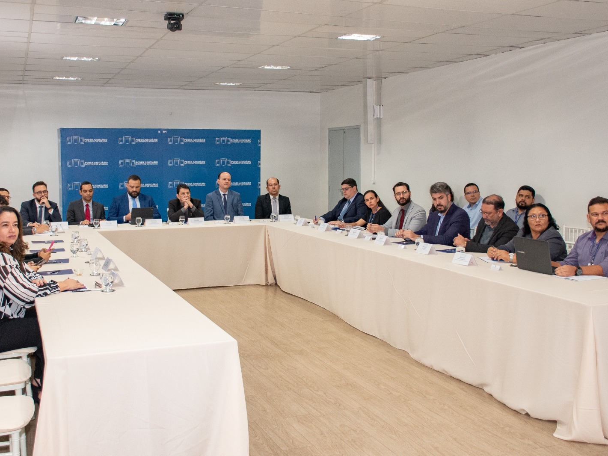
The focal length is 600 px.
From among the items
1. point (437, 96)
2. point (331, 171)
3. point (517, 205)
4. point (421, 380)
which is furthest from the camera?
point (331, 171)

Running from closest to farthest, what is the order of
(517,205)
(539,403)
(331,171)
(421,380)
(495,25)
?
(539,403), (421,380), (495,25), (517,205), (331,171)

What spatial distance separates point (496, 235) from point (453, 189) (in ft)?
9.31

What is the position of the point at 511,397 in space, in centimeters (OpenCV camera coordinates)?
(112, 91, 324)

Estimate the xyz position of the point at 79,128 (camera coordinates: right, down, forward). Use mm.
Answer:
(-3352, -1494, 8942)

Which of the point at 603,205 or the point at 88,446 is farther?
the point at 603,205

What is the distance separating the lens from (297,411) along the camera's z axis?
3269 mm

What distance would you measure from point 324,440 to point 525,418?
109 centimetres

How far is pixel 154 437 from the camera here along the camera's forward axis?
7.12 ft

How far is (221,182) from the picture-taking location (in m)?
7.17

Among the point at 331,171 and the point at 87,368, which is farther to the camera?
the point at 331,171

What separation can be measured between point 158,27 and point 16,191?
513 centimetres

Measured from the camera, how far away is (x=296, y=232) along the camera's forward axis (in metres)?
6.00

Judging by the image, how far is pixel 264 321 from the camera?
521 cm

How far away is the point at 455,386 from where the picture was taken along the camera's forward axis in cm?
363

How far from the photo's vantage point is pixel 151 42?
5.64 meters

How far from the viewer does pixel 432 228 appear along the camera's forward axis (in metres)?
5.38

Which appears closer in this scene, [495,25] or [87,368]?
[87,368]

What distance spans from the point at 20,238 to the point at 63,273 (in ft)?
1.75

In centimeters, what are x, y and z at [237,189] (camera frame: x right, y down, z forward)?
(-110, -63, 989)

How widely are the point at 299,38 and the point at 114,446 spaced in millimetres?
4228

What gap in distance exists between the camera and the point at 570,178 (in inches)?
226

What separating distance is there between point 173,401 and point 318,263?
3425 mm
